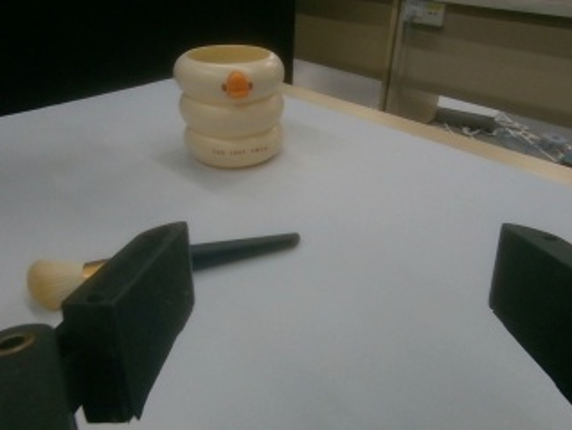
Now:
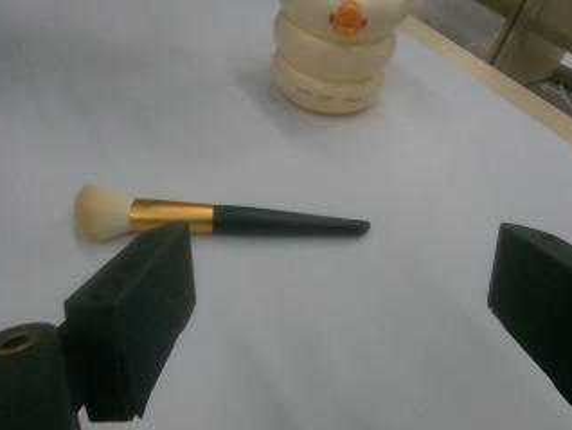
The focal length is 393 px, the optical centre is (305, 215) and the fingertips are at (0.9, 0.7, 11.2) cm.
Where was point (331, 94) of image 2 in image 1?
[241, 148]
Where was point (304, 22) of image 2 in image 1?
[203, 96]
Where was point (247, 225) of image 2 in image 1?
[193, 259]
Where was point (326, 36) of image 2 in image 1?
[223, 103]
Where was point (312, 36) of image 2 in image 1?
[212, 106]
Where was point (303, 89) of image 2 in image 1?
[216, 150]
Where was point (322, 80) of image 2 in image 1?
[230, 139]
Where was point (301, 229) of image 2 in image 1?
[241, 252]
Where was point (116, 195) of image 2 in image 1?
[65, 262]
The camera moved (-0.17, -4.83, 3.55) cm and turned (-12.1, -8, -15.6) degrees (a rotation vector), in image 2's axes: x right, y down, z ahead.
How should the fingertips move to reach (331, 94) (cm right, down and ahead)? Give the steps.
Same point in image 1: (241, 148)
Lens distortion: small
With the camera's turn undone = (241, 148) rotated by (12.1, 8, 15.6) degrees = (327, 52)
Disparity in y = 52 - 94 = -42 px
Pixels from centre = 52 - 215 = -163 px
Depth = (focal length × move down - pixels from centre × move ahead) / disparity = (393 × (-4.83) - (-163) × 3.55) / (-42) = (-1898.19 - (-578.65)) / (-42) = -1319.54 / (-42) = 31.4 cm
Right of the camera = (x - centre x) × depth / focal length = (331 - 305) × 31.4 / 393 = 2.1 cm
Down from the camera = (y - centre y) × depth / focal length = (94 - 215) × 31.4 / 393 = -9.7 cm
From the fingertips = (right, down, depth) - fingertips = (2.1, -9.7, 31.4) - (0.9, 0.7, 11.2) = (1.2, -10.4, 20.2) cm
Is that point where the fingertips would close? no
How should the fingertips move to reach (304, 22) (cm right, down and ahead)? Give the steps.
Same point in image 1: (203, 96)
Lens distortion: small
With the camera's turn undone = (203, 96) rotated by (12.1, 8, 15.6) degrees = (302, -16)
Disparity in y = -16 - 22 = -38 px
Pixels from centre = -16 - 215 = -231 px
Depth = (focal length × move down - pixels from centre × move ahead) / disparity = (393 × (-4.83) - (-231) × 3.55) / (-38) = (-1898.19 - (-820.05)) / (-38) = -1078.14 / (-38) = 28.4 cm
Right of the camera ≈ 0.0 cm
Down from the camera ≈ -14.1 cm
From the fingertips = (right, down, depth) - fingertips = (0.0, -14.1, 28.4) - (0.9, 0.7, 11.2) = (-0.9, -14.8, 17.2) cm
Is that point where the fingertips would close? no
